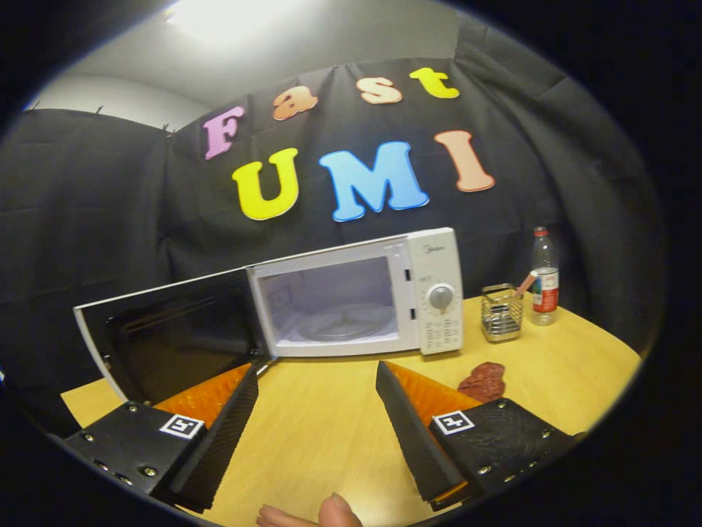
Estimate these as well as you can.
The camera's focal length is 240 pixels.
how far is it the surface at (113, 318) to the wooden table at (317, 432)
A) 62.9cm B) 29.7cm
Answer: B
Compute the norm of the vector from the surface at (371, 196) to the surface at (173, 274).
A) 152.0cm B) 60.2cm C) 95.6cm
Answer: C
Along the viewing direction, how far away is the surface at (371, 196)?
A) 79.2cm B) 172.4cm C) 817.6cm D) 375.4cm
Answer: A
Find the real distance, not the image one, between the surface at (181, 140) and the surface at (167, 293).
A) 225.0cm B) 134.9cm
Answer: B
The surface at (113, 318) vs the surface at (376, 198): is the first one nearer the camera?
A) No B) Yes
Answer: B
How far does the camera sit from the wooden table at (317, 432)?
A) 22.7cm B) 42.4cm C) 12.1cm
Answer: A
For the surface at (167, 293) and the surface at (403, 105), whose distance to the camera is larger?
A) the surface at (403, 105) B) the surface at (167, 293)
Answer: A
